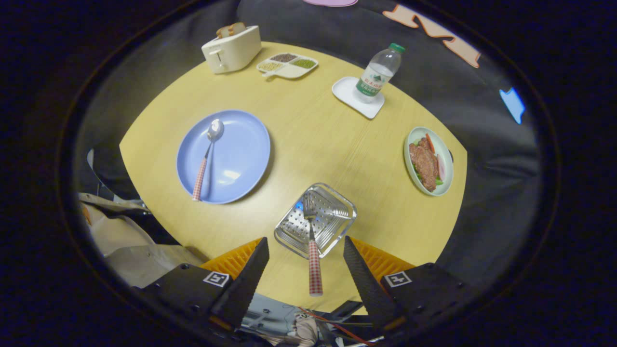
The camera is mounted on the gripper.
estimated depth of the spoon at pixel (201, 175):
238 millimeters
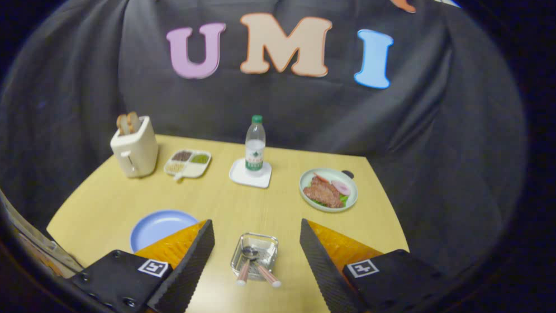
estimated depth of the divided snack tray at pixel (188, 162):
623 millimeters
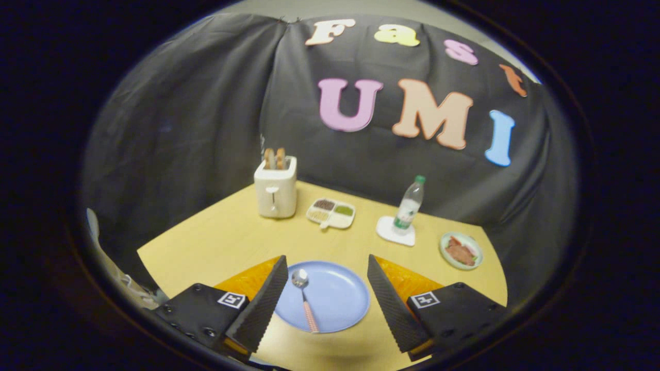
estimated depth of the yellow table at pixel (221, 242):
395 millimeters
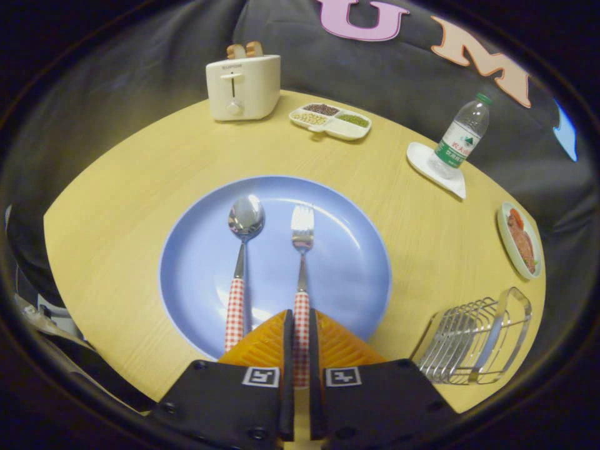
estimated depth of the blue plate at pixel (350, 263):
185 millimeters
